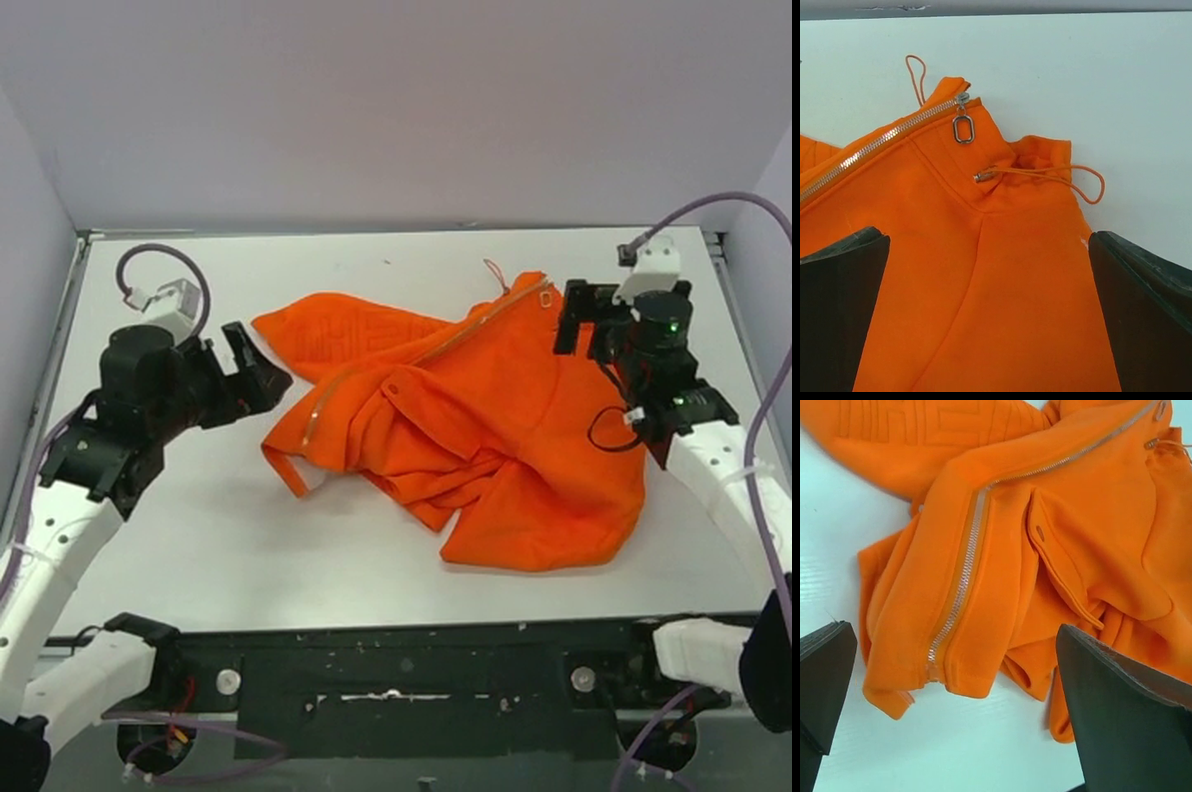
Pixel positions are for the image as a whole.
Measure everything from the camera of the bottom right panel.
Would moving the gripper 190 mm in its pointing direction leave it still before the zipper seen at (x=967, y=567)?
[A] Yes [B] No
B
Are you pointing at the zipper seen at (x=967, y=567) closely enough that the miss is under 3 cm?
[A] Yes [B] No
B
